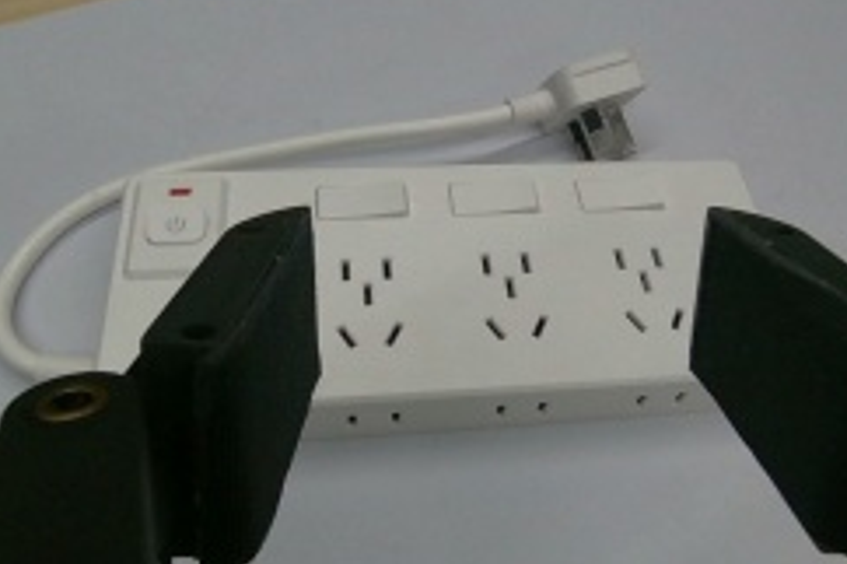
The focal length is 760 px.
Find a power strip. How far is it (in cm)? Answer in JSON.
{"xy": [505, 285], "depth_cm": 23.7}
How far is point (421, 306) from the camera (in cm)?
23.0
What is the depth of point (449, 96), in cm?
31.7
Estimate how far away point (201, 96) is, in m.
0.306
